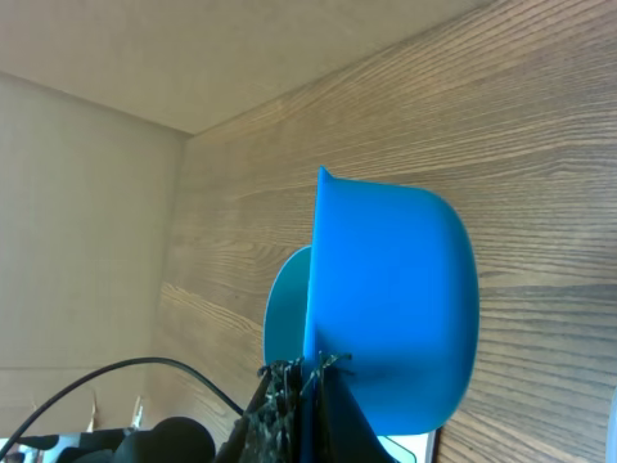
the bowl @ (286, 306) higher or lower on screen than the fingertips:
higher
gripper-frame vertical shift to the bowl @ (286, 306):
185 mm down
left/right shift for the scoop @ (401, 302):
21 mm to the right
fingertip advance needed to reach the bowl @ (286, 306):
294 mm
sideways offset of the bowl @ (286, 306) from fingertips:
31 mm to the left
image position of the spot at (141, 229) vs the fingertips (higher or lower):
higher
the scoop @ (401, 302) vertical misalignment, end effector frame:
14 mm up
